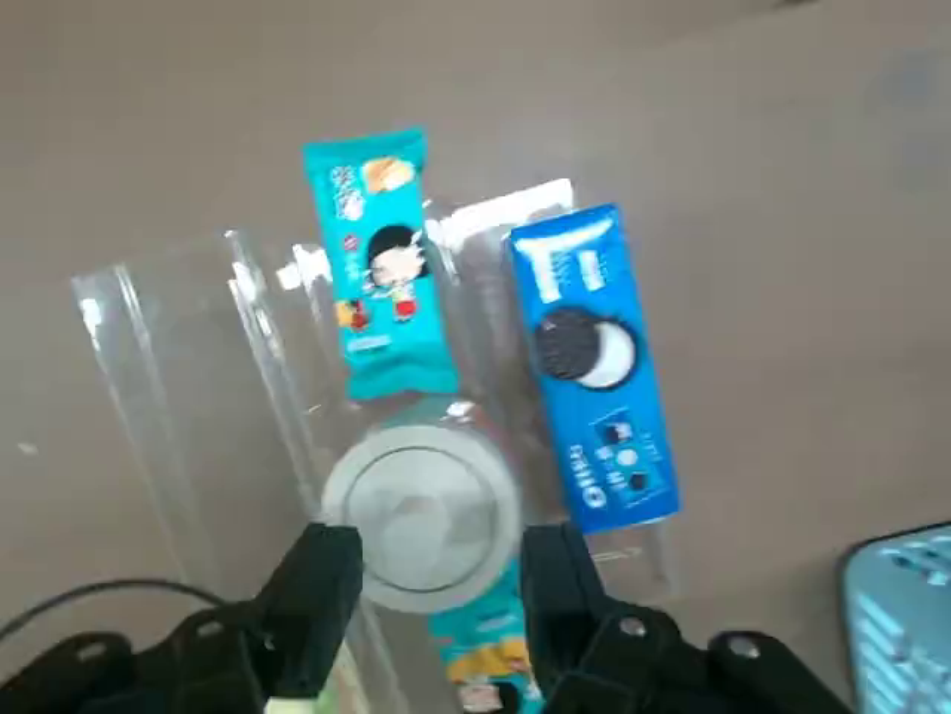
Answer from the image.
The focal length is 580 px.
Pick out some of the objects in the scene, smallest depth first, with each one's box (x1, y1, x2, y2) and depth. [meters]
teal snack packet: [303, 128, 459, 400]; 0.260 m
teal snack packet: [428, 561, 544, 714]; 0.282 m
light blue plastic basket: [844, 525, 951, 714]; 0.366 m
clear plastic tray: [0, 181, 673, 713]; 0.393 m

